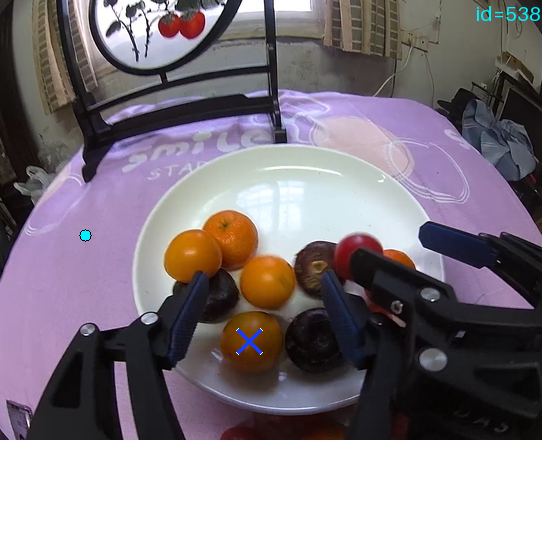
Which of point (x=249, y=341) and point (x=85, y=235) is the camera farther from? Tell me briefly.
That's point (x=85, y=235).
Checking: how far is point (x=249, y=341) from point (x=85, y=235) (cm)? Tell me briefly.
They're about 23.9 cm apart.
